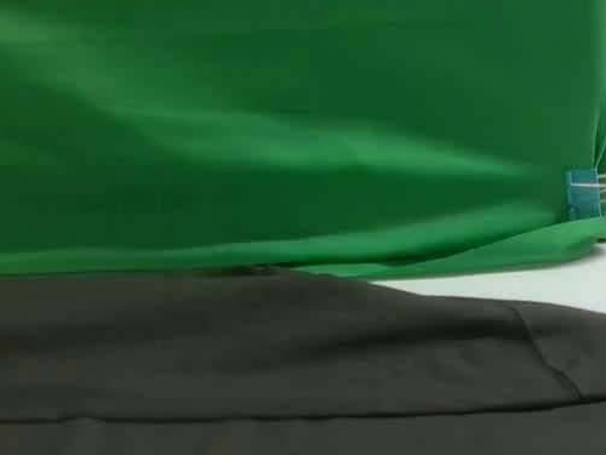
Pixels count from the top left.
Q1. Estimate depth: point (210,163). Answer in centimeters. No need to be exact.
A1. Approximately 68 cm

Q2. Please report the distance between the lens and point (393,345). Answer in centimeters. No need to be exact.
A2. Approximately 57 cm

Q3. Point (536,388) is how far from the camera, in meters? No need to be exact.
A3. Approximately 0.52 m

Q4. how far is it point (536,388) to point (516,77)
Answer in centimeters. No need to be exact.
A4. Approximately 21 cm

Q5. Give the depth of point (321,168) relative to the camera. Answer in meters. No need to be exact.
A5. Approximately 0.68 m

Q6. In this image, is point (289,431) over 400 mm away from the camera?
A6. Yes

